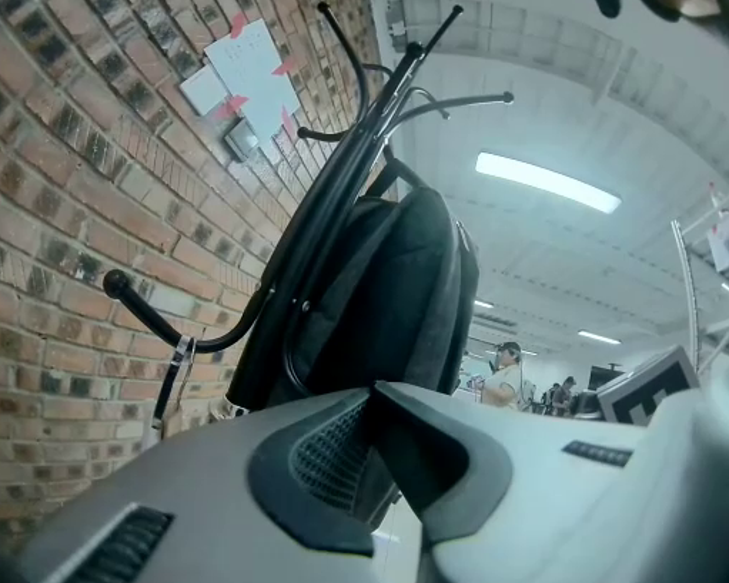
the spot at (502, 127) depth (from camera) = 121 centimetres
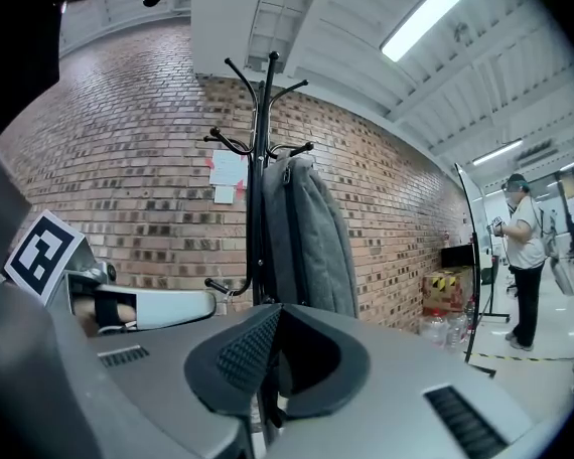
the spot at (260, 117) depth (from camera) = 34 centimetres
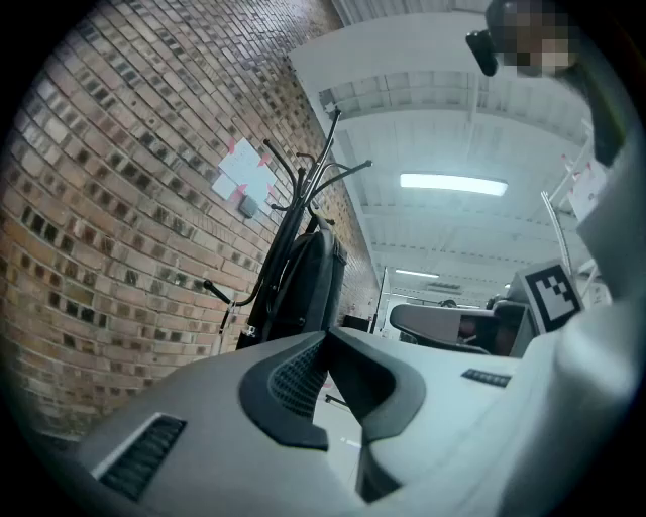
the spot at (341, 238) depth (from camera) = 176 centimetres
